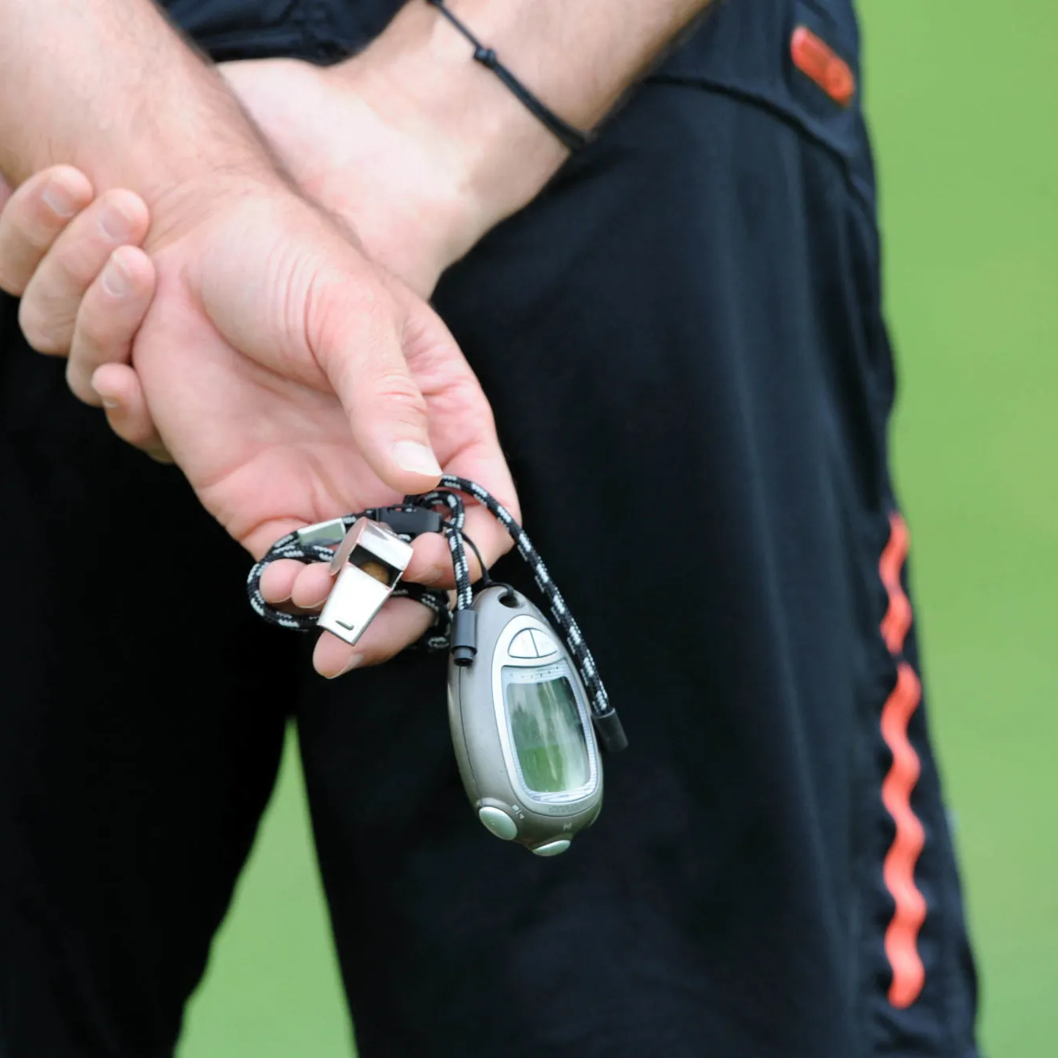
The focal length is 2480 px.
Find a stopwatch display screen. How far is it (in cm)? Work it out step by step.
Pixel: (545, 728)
Endpoints: (529, 669), (563, 791)
Apparent size = √((563 − 529)² + (791 − 669)²) = 127 px
Real size ≈ 3.7 cm
Depth = focal length × real size ÷ apparent size = 2480 × 3.7 ÷ 127 = 72.3 cm
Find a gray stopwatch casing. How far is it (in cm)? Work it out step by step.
Pixel: (523, 728)
Endpoints: (494, 585), (548, 855)
Apparent size = √((548 − 494)² + (855 − 585)²) = 275 px
Real size ≈ 8.0 cm
Depth = focal length × real size ÷ apparent size = 2480 × 8.0 ÷ 275 = 72.1 cm
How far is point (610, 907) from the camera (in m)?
0.787
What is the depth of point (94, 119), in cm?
75.1
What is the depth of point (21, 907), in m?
0.821
